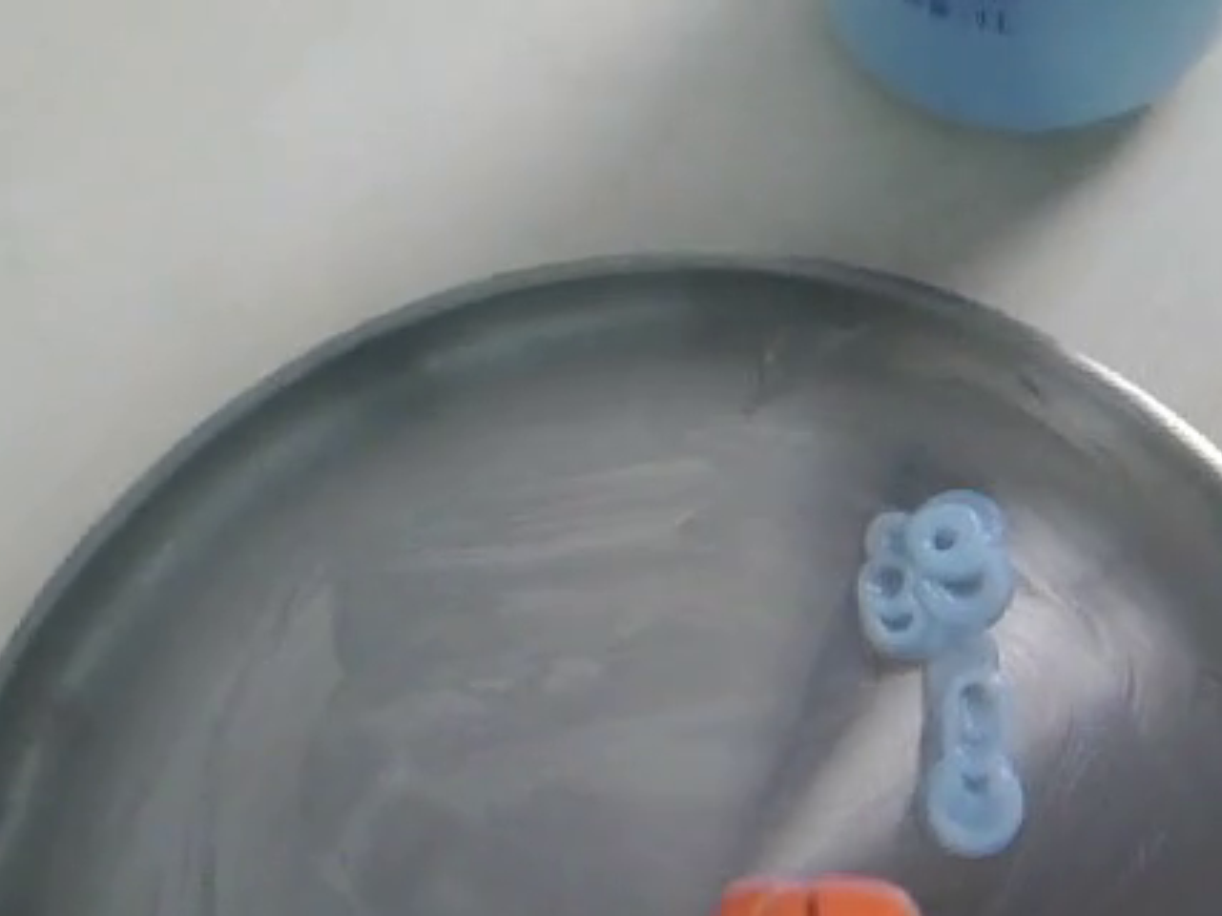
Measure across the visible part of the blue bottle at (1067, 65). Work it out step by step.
Real size: about 6.3 cm
Endpoints: (862, 65), (1191, 65)
Size in the image = 1191 - 862 = 329 px
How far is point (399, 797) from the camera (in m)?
0.26
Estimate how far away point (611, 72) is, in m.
0.29
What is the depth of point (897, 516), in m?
0.26
